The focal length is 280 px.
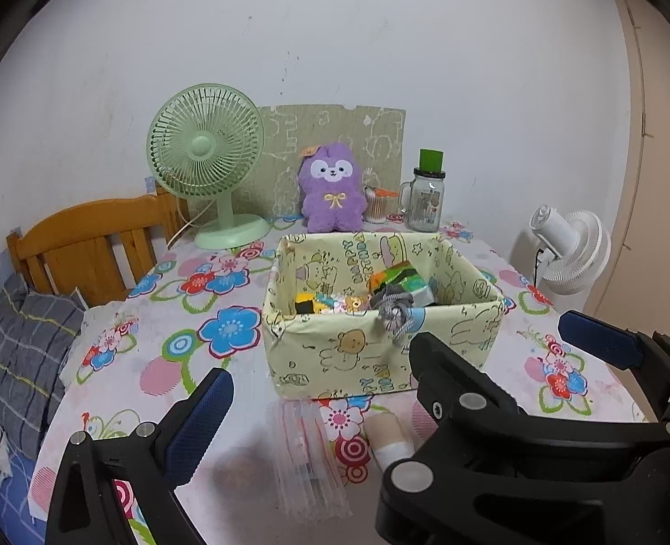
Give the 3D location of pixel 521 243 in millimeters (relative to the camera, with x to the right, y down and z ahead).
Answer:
(639, -109, 807)

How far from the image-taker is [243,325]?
1.070 feet

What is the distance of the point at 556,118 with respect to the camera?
23.34 inches

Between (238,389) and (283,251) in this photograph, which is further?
(283,251)

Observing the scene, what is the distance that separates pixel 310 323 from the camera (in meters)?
0.18

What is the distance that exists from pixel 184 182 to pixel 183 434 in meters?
0.47

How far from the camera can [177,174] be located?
41.1 cm

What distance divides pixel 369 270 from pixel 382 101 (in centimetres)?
49.3

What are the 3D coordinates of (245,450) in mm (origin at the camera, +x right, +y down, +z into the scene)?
(-75, 142, 185)

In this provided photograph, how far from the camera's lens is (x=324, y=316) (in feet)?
0.60

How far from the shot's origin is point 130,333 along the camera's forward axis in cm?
29.8

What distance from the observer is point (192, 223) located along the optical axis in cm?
67.1

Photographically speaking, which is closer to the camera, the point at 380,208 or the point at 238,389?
the point at 238,389

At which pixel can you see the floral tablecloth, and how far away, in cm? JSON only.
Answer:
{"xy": [131, 382], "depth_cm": 23.1}

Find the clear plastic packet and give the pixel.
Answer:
(309, 462)

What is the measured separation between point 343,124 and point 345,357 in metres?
0.59

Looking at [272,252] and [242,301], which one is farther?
[272,252]

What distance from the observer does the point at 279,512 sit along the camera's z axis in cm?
14.0

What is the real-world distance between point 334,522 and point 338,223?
20.52 inches
